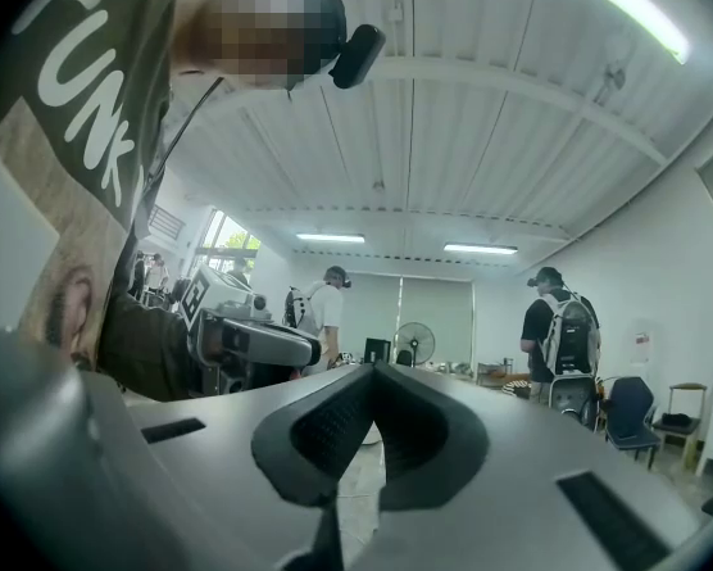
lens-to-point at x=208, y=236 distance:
6.14 m
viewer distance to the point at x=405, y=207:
2.64 m
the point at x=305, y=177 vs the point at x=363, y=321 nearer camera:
the point at x=305, y=177
